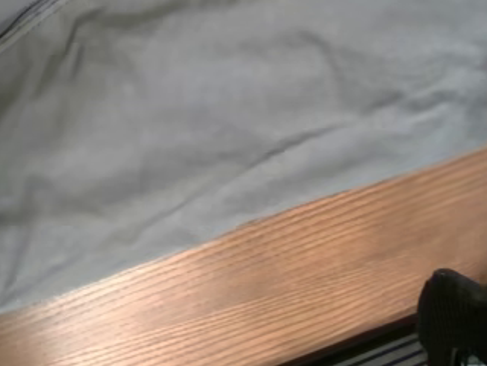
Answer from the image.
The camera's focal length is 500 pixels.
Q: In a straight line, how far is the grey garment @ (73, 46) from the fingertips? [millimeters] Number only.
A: 186
